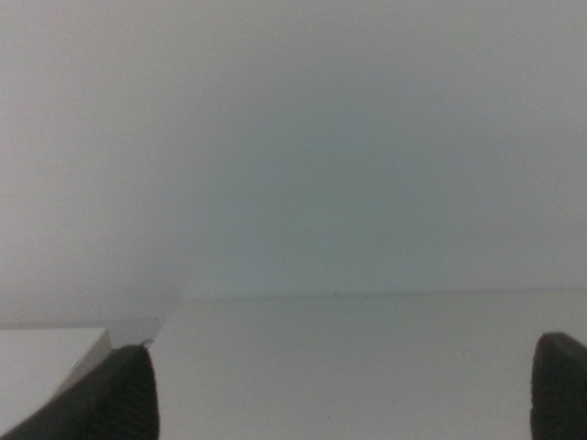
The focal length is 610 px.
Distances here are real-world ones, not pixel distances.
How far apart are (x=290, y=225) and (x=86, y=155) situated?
0.705ft

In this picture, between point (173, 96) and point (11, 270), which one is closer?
point (173, 96)

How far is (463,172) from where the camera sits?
59.8 centimetres

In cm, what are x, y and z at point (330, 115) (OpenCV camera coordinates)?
(3.5, -10.1, 59.4)

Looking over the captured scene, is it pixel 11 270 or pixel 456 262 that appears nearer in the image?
pixel 456 262

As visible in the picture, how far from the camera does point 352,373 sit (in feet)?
1.702

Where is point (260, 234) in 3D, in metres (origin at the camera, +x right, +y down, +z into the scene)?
(-0.034, 0.016, 0.643)

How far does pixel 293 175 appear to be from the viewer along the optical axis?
617 mm

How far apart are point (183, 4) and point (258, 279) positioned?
0.282m

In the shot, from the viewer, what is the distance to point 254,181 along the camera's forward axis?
0.624m

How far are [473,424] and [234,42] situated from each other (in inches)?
15.36

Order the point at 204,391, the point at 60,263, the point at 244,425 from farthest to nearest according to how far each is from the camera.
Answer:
1. the point at 60,263
2. the point at 204,391
3. the point at 244,425

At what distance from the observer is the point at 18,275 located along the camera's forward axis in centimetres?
68.6

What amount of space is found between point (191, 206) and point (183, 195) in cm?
1.4

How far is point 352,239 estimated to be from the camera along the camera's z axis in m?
0.634

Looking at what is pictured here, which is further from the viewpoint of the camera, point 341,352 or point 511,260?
point 511,260

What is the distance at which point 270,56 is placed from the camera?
0.582 meters

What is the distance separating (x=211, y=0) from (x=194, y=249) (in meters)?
0.249

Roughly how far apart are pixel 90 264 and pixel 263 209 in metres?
0.199

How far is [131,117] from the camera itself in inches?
24.23

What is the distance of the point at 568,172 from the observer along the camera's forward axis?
588mm

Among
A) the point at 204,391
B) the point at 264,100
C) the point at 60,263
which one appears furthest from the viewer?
the point at 60,263

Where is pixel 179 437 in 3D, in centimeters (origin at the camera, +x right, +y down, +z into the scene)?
(-8.4, 16.0, 45.8)
